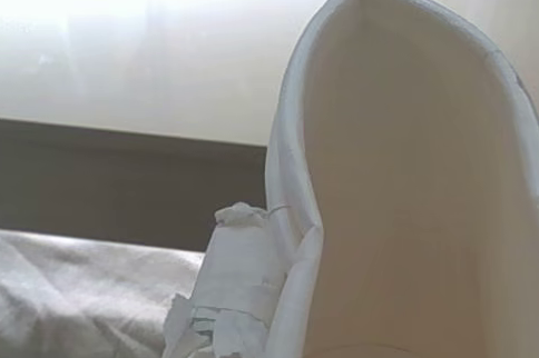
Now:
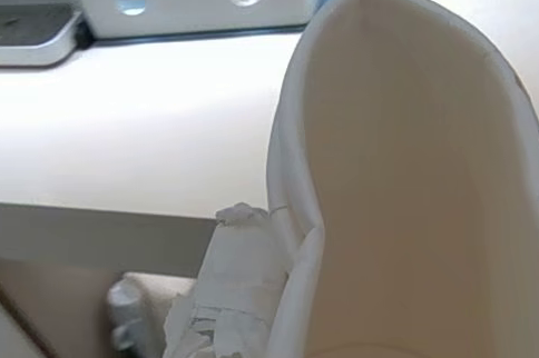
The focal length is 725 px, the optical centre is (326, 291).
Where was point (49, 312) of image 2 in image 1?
out of view
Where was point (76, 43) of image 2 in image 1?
out of view
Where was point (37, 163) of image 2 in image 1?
out of view
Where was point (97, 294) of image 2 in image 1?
out of view
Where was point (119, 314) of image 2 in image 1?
out of view
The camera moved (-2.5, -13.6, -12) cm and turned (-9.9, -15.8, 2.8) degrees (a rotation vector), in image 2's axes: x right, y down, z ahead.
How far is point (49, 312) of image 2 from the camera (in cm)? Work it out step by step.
Match in image 1: out of view, so can't triangulate
Estimated depth ≈ 94.8 cm
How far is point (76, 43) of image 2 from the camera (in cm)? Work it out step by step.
Match in image 1: out of view, so can't triangulate
Estimated depth ≈ 86.2 cm
